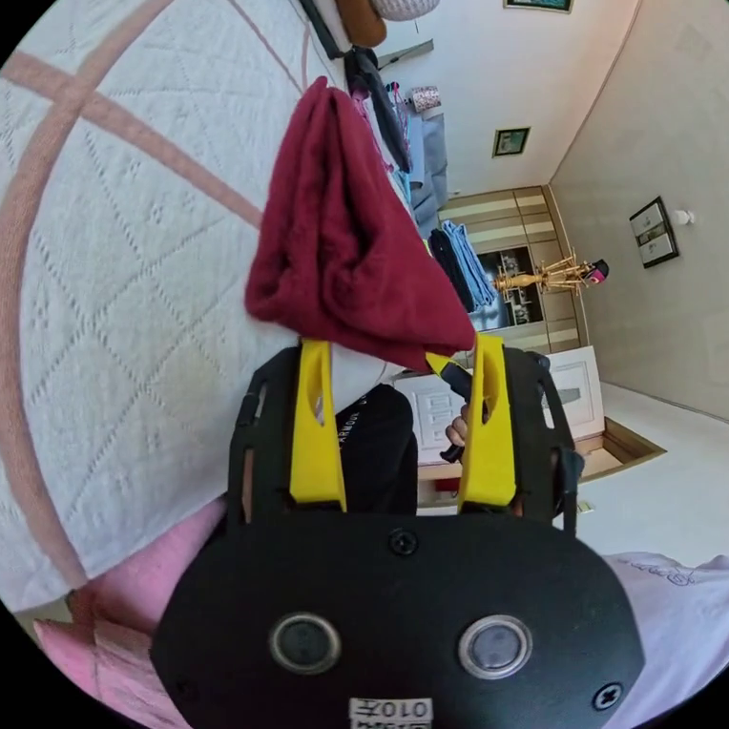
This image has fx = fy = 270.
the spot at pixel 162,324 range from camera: 3.5 inches
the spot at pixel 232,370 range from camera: 5.0 inches
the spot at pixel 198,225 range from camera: 4.0 inches
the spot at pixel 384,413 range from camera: 21.4 inches
